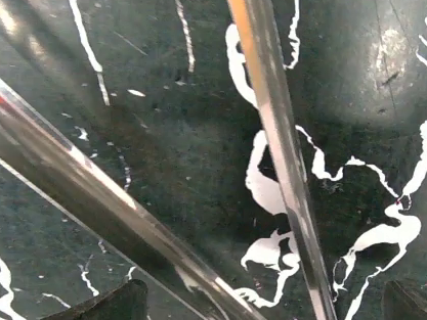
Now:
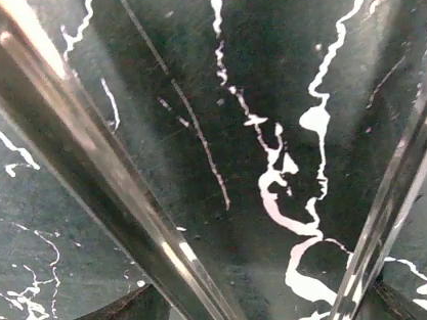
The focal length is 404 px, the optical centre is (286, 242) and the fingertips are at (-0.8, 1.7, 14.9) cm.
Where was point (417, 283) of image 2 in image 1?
[385, 201]
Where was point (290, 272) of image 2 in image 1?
[252, 169]
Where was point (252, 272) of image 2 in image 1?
[210, 165]
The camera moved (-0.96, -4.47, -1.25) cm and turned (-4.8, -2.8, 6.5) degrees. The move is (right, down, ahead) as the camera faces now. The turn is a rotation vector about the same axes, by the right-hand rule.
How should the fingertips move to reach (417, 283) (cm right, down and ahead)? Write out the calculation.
Same point in image 1: (385, 201)
Lens distortion: small
Corrected for the turn = (385, 201) rotated by (4.8, 2.8, -6.5) degrees = (400, 153)
Parallax in y = 153 - 283 = -130 px
Pixels from centre = 153 - 242 = -89 px
Depth = (focal length * move down - pixels from centre * move ahead) / parallax = (404 * (-4.47) - (-89) * (-1.25)) / (-130) = (-1805.88 - 111.25) / (-130) = -1917.13 / (-130) = 14.7 cm
Right of the camera = (x - centre x) * depth / focal length = (417 - 286) * 14.7 / 404 = 4.8 cm
Down from the camera = (y - centre y) * depth / focal length = (283 - 242) * 14.7 / 404 = 1.5 cm
From the fingertips = (right, down, depth) - fingertips = (4.8, 1.5, 14.7) - (-0.8, 1.7, 14.9) = (5.6, -0.2, -0.2) cm
Between the fingers? no
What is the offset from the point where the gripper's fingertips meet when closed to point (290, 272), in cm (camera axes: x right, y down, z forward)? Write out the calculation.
Same point in image 1: (252, 169)
Lens distortion: small
Corrected for the turn = (252, 169) rotated by (4.8, 2.8, -6.5) degrees = (261, 137)
Parallax in y = 137 - 272 = -135 px
Pixels from centre = 137 - 242 = -105 px
Depth = (focal length * move down - pixels from centre * move ahead) / parallax = (404 * (-4.47) - (-105) * (-1.25)) / (-135) = (-1805.88 - 131.25) / (-135) = -1937.13 / (-135) = 14.3 cm
Right of the camera = (x - centre x) * depth / focal length = (290 - 286) * 14.3 / 404 = 0.1 cm
Down from the camera = (y - centre y) * depth / focal length = (272 - 242) * 14.3 / 404 = 1.1 cm
From the fingertips = (right, down, depth) - fingertips = (0.1, 1.1, 14.3) - (-0.8, 1.7, 14.9) = (0.9, -0.6, -0.6) cm
Between the fingers? yes
